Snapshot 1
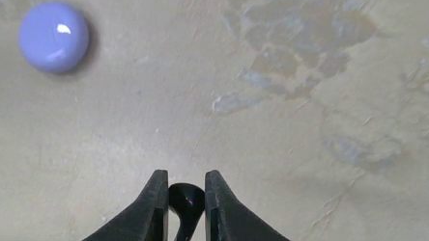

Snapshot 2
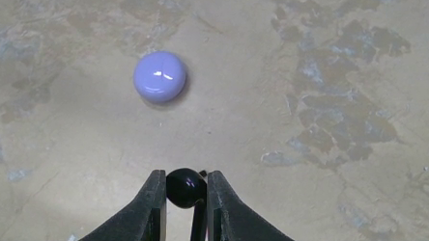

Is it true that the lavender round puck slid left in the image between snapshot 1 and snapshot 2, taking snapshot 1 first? no
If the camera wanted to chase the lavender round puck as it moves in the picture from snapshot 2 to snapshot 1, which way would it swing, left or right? left
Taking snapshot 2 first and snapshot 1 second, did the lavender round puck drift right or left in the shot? left
